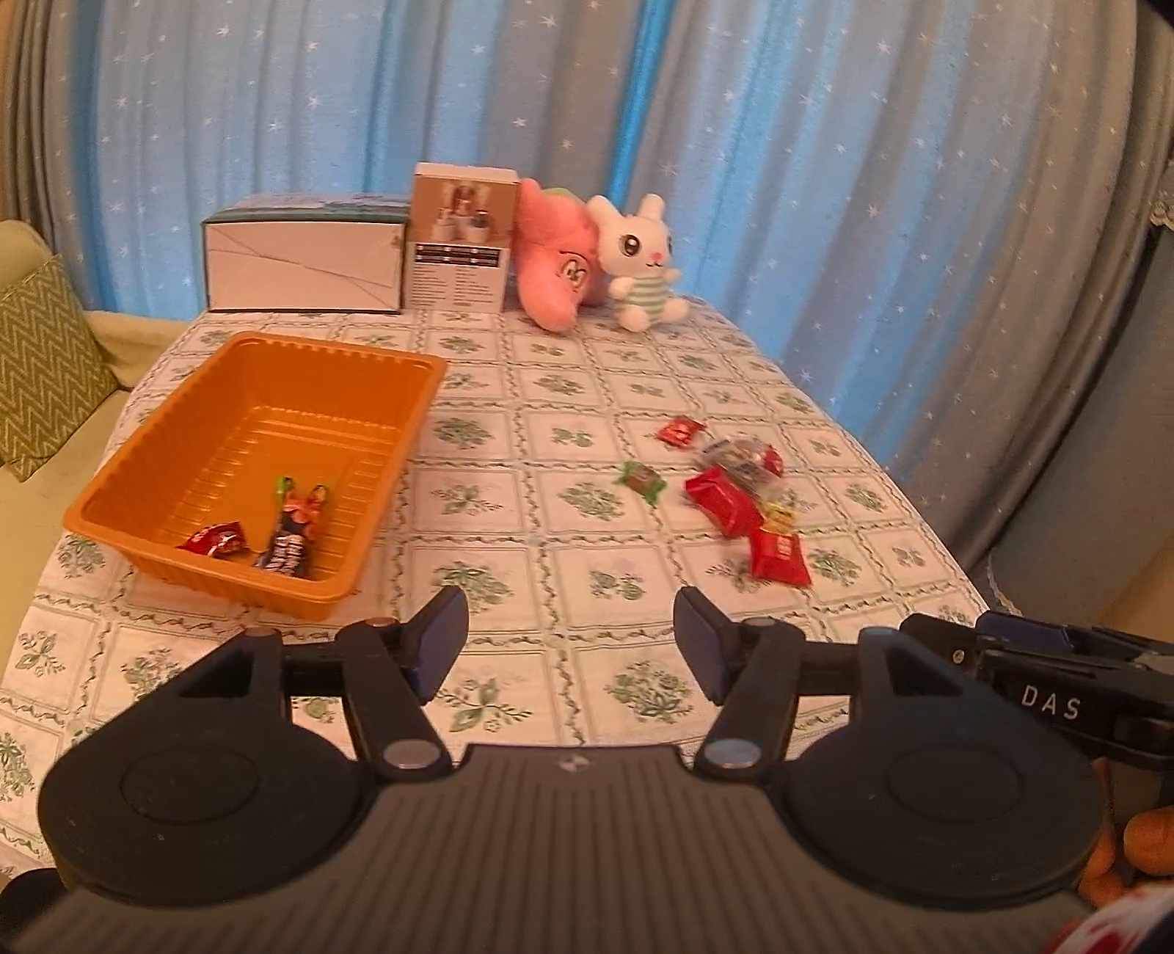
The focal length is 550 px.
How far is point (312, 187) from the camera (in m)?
0.84
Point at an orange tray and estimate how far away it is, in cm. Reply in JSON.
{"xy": [150, 450], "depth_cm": 30.9}
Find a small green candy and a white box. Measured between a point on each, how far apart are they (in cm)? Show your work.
Small green candy: pixel (641, 481), depth ≈ 45.6 cm
White box: pixel (305, 265), depth ≈ 58.9 cm
Gap across the image ≈ 46.7 cm
Depth gap = 58.9 - 45.6 = 13.3 cm
Straight-line distance = √(gap across the image² + depth gap²) = √(46.7² + 13.3²) = 48.6 cm
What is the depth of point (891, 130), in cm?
72.5
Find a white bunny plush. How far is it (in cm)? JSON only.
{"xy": [639, 260], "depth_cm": 67.7}
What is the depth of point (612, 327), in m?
0.74
